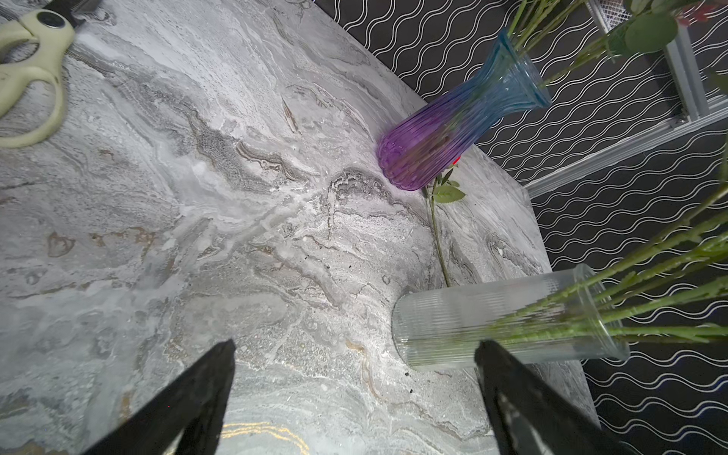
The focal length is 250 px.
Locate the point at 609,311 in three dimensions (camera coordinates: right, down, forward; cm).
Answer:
(19.4, 7.0, 19.6)

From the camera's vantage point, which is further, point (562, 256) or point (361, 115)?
point (562, 256)

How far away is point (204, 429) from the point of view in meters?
0.080

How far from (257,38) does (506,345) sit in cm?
46.3

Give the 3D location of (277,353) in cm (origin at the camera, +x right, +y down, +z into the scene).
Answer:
(-7.3, 11.8, 23.0)

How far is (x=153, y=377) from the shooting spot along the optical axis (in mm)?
178

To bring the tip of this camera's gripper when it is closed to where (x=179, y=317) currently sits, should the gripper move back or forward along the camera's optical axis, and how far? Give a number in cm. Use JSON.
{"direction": "forward", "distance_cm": 10.5}

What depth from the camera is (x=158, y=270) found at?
7.91 inches

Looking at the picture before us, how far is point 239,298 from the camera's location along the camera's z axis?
22.8 centimetres

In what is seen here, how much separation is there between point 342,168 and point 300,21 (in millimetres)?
267

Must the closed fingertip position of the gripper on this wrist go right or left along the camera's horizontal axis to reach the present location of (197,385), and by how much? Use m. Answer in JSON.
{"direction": "left", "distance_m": 0.047}

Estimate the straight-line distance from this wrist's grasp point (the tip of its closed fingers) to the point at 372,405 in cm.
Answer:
22.1

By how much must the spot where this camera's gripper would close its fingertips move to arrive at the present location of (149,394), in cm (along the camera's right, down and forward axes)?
(-14.1, 6.5, 8.0)

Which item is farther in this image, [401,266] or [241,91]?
[401,266]

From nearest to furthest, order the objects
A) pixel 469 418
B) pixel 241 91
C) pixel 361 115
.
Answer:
pixel 241 91 → pixel 469 418 → pixel 361 115

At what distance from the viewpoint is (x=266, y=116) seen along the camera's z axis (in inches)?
12.60

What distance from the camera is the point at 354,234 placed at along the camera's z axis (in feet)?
1.102

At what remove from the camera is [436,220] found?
1.535ft

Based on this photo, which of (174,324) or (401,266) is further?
(401,266)

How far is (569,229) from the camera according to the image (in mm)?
783

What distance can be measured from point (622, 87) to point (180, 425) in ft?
3.089

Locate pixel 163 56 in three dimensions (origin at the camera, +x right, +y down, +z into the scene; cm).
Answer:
(-20.4, -15.4, 26.8)

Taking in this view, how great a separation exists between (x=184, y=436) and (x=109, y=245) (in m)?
0.177

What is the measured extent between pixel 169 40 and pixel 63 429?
32.3cm

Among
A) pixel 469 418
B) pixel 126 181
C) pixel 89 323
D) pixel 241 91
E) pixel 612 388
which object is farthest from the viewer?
pixel 612 388

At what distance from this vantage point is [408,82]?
64.4 cm

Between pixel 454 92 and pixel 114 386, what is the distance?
1.378 feet
